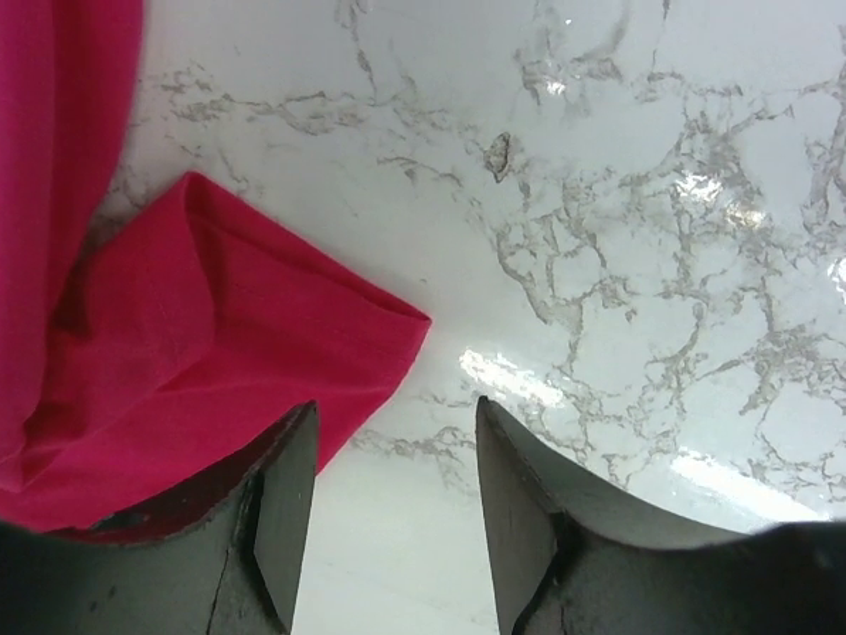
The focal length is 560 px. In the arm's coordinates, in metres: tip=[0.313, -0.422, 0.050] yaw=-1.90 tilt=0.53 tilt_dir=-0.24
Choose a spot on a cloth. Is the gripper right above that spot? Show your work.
Cloth: pixel (106, 379)
Where the gripper would land: (400, 367)
Error right in the image ~ -0.077 m
Error up in the image ~ 0.010 m (as if seen from straight overhead; perspective puts the point's pixel below the landing spot)
Image right, in the arm's axes = (cos(yaw), sin(yaw)) = (cos(-1.90), sin(-1.90)) = (-0.323, -0.946)
Image up, in the arm's axes = (-sin(yaw), cos(yaw)) = (0.946, -0.323)
Move = error right * image right + error up * image up = -0.077 * (-0.323, -0.946) + 0.010 * (0.946, -0.323) = (0.034, 0.070) m
Goal = tip + move = (0.313, -0.422) + (0.034, 0.070) = (0.347, -0.352) m
Length of the move = sqrt(0.034**2 + 0.070**2) = 0.078 m
Lined up (within 0.02 m)? 0.078 >= 0.02, so no
